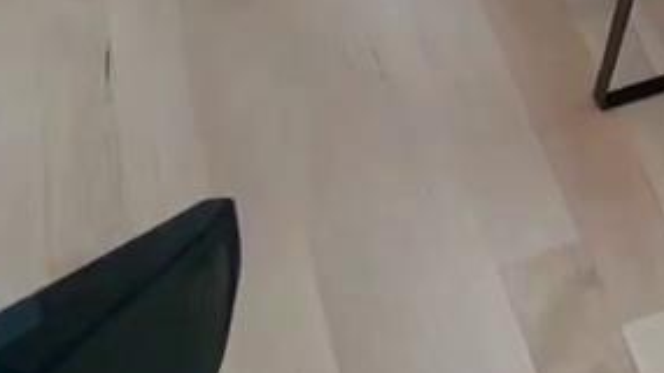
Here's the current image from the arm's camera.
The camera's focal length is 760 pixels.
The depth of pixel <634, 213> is 39.6 cm.
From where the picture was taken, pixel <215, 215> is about 10.1 cm away.
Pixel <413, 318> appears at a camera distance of 39.3 cm.
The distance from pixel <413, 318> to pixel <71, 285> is 32.4 cm.
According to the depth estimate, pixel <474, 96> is 44.0 cm from the camera.
